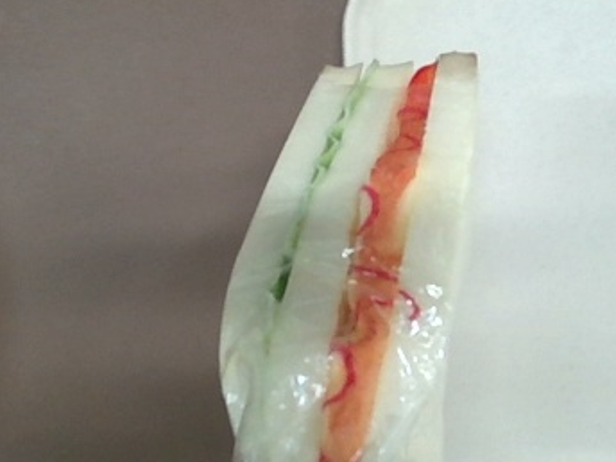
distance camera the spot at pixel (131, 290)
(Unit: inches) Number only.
13.5
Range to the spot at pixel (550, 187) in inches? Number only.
11.3
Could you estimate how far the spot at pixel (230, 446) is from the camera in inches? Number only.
13.5
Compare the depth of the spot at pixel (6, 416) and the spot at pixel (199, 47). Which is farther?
spot at pixel (6, 416)
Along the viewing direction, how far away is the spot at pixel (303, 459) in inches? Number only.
4.8
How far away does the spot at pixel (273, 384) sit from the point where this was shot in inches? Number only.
5.0
